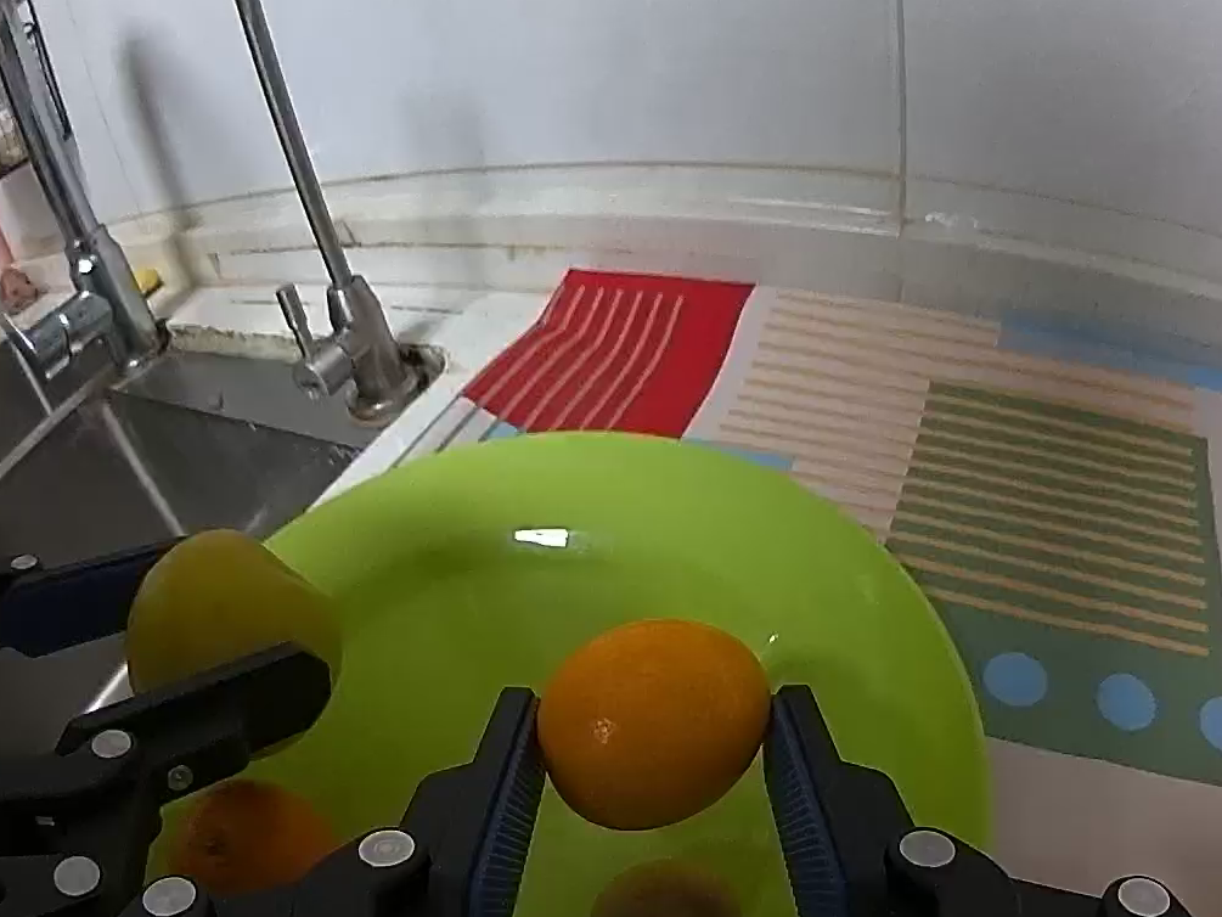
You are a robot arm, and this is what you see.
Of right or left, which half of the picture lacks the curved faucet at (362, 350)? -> Right
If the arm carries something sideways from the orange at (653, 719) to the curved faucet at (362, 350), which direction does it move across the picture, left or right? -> Left
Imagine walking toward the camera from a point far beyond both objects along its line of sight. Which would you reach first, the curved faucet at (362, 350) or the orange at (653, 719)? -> The curved faucet
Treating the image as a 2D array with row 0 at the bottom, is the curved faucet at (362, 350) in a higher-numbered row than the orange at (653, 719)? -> Yes
